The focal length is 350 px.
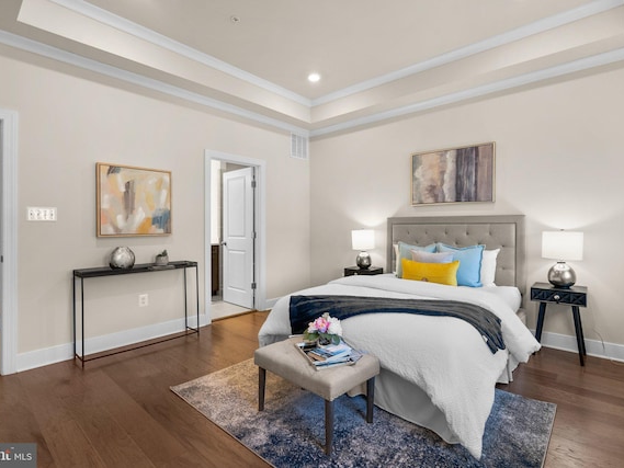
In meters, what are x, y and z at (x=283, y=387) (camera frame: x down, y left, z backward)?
(1.14, 0.21, -2.60)

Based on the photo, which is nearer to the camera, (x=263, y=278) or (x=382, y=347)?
(x=382, y=347)

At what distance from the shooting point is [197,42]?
3375mm

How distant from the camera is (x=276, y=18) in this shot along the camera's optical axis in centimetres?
300

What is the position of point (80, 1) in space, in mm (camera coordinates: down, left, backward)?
(-1841, 1832, -2776)

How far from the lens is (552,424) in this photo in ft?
6.98

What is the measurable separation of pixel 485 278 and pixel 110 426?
3335 millimetres

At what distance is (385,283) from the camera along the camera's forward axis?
10.6ft

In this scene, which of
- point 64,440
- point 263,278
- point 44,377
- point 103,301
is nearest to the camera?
point 64,440

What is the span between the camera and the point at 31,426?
209 cm

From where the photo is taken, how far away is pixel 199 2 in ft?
9.14

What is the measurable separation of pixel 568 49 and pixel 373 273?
9.51 feet

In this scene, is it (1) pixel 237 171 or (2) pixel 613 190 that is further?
(1) pixel 237 171

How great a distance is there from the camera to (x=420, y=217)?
4.26 meters

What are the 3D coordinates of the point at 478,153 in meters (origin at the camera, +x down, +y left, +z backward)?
(-0.87, -1.82, -3.83)

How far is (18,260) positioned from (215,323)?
2090 mm

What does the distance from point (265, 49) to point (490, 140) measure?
2539mm

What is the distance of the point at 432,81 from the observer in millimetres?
3760

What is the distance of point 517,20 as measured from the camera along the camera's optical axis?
3016 mm

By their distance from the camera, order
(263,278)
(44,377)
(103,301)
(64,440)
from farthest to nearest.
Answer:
(263,278) → (103,301) → (44,377) → (64,440)

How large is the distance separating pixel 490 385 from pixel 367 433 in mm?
753

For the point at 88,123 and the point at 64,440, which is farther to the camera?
the point at 88,123

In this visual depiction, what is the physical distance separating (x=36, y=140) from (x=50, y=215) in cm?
63
